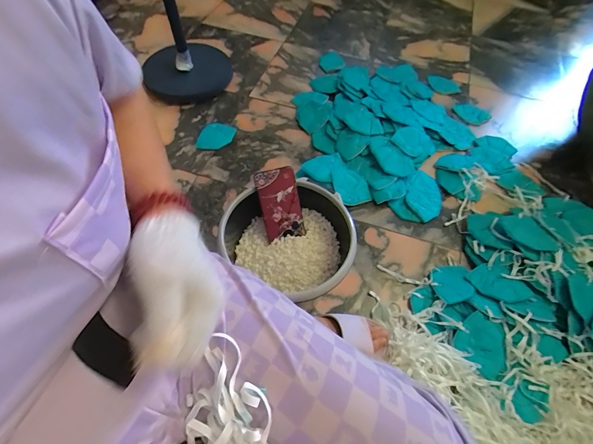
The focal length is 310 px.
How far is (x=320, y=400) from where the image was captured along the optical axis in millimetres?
283

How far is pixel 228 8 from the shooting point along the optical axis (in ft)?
4.93

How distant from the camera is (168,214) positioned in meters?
0.27

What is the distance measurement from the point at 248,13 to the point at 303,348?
159.6 centimetres

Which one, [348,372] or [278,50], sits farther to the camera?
[278,50]

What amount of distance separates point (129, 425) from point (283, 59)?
133.1 centimetres

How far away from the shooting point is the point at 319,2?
4.847 feet

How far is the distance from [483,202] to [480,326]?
39.5cm

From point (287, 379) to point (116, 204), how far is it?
214 millimetres

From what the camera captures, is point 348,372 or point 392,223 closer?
point 348,372

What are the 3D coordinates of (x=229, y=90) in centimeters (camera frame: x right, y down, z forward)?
(-25.1, -49.4, 115.3)

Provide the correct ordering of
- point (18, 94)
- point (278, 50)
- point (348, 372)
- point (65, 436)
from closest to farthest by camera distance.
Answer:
point (18, 94) → point (65, 436) → point (348, 372) → point (278, 50)

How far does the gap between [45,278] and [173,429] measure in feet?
0.68

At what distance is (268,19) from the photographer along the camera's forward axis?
4.650 ft

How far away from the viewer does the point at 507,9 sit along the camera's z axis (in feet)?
4.64

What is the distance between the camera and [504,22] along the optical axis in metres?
1.48

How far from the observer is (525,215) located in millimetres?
829

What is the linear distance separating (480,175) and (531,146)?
29.6 centimetres

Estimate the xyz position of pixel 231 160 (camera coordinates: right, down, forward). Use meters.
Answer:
(-0.205, -0.196, 0.981)

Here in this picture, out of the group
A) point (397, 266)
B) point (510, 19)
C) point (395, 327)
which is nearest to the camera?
point (395, 327)

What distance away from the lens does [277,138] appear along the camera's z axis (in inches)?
40.76

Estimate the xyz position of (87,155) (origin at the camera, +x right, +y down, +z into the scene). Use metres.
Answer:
(-0.127, -0.040, 0.187)

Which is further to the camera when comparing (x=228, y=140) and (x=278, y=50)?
(x=278, y=50)
